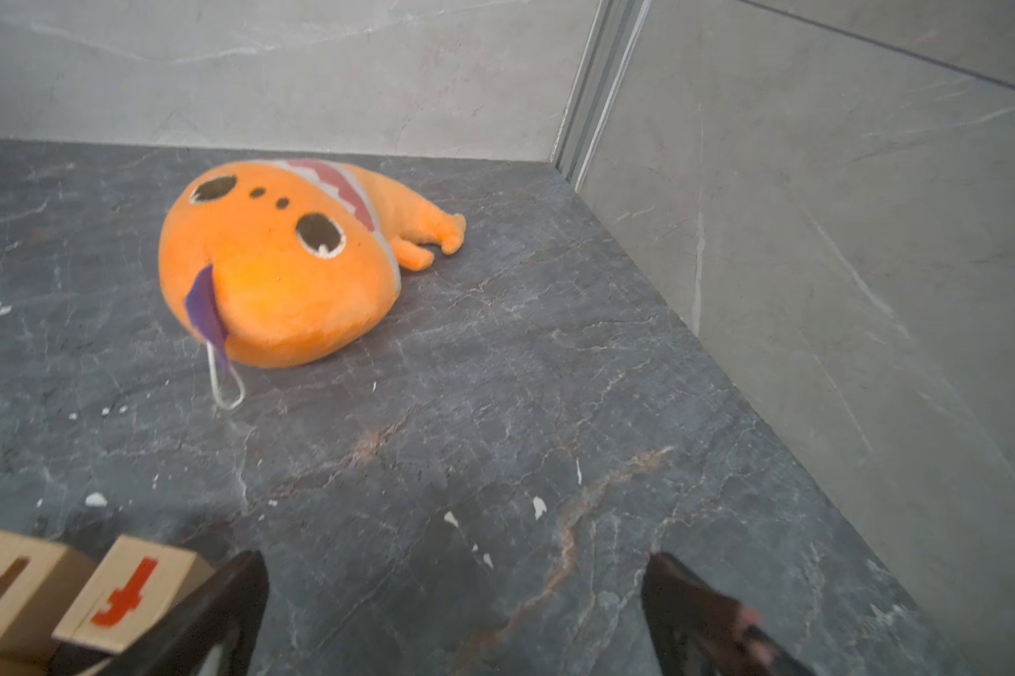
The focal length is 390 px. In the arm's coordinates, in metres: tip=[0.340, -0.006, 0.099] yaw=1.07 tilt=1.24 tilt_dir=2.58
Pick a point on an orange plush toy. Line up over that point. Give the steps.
Orange plush toy: pixel (289, 239)
Spot straight below the gripper: (430, 641)
Error right in the picture ≈ -0.080 m
Error up in the picture ≈ 0.123 m
Picture right, in the arm's axes = (cos(yaw), sin(yaw)) = (cos(1.07), sin(1.07)) = (0.480, 0.877)
Picture up, in the arm's axes = (-sin(yaw), cos(yaw)) = (-0.877, 0.480)
Move = error right × picture right + error up × picture up = -0.080 × (0.480, 0.877) + 0.123 × (-0.877, 0.480) = (-0.146, -0.011) m
Goal = tip + move = (0.340, -0.006) + (-0.146, -0.011) = (0.194, -0.017) m
Length of the move = √((-0.146)² + (-0.011)²) = 0.146 m
Lined up already (within 0.02 m)? 0.146 ≥ 0.02, so no
